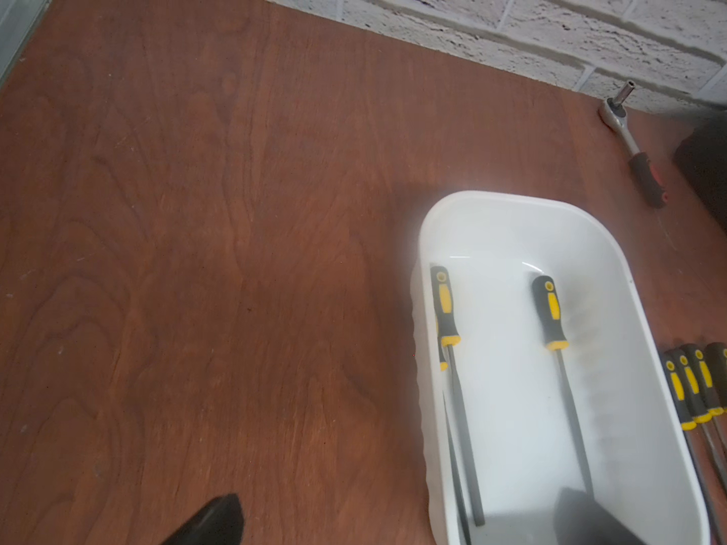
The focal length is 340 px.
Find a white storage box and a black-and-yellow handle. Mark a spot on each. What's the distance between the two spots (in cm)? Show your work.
White storage box: pixel (501, 238), depth ≈ 30.4 cm
Black-and-yellow handle: pixel (542, 287), depth ≈ 29.8 cm
Difference in the image plane ≈ 5.3 cm
Depth difference = 30.4 - 29.8 = 0.6 cm
Total distance = √(difference in the image plane² + depth difference²) = √(5.3² + 0.6²) = 5.3 cm
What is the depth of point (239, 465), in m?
0.211
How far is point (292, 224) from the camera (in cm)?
27.5
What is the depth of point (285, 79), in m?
0.329
